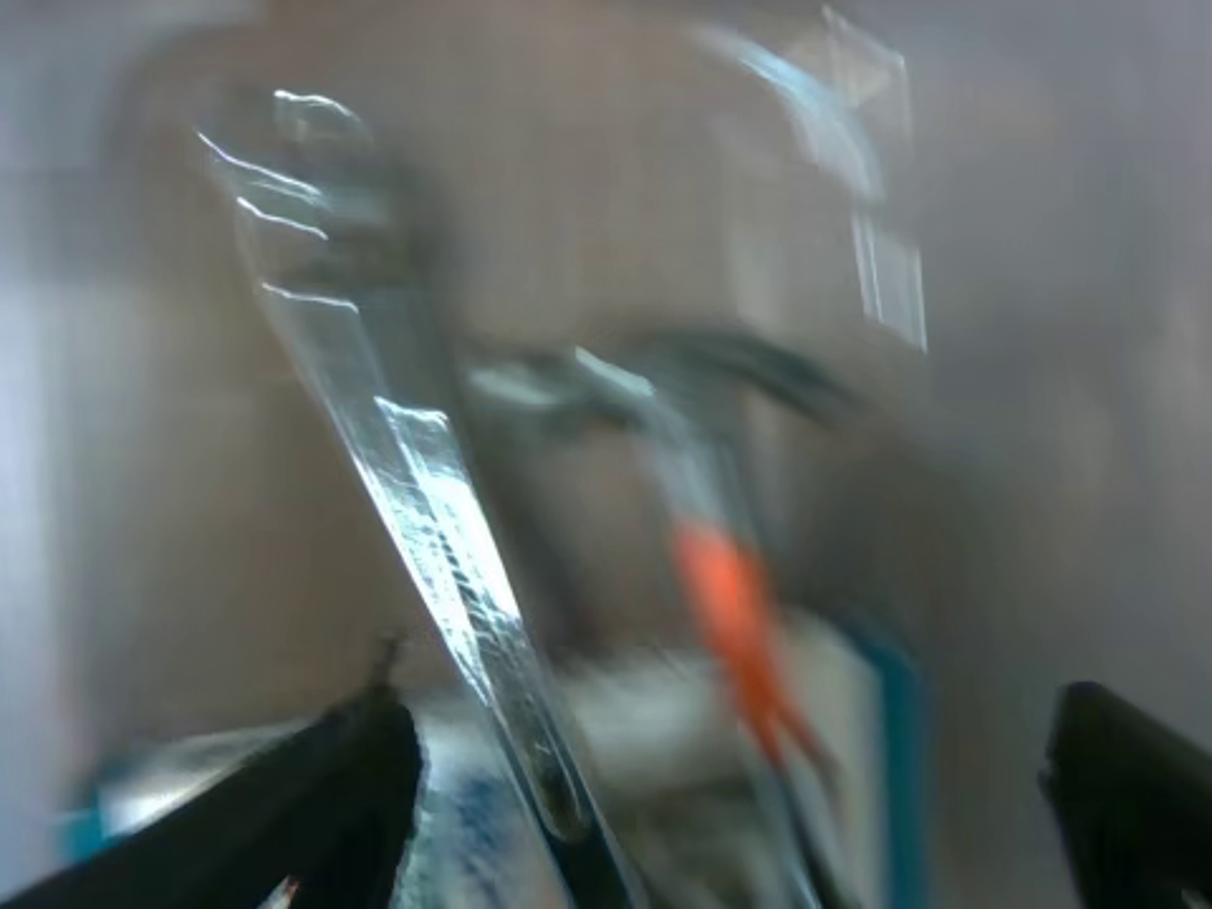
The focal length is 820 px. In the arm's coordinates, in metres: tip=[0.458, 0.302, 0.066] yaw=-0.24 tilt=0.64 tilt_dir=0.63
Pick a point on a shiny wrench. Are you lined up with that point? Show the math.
Shiny wrench: at (410, 481)
Where the gripper would land if it went straight down: (572, 646)
Gap right in the image ≈ -0.030 m
Gap up in the image ≈ 0.032 m
Image right, in the arm's axes = (cos(yaw), sin(yaw)) = (cos(-0.24), sin(-0.24)) = (0.971, -0.238)
Image up, in the arm's axes = (-sin(yaw), cos(yaw)) = (0.238, 0.971)
Move = gap right × image right + gap up × image up = -0.030 × (0.971, -0.238) + 0.032 × (0.238, 0.971) = (-0.022, 0.038) m
Goal = tip + move = (0.458, 0.302) + (-0.022, 0.038) = (0.436, 0.340) m
Length of the move = √((-0.022)² + 0.038²) = 0.044 m
Lined up (within 0.02 m)? 0.044 ≥ 0.02, so no
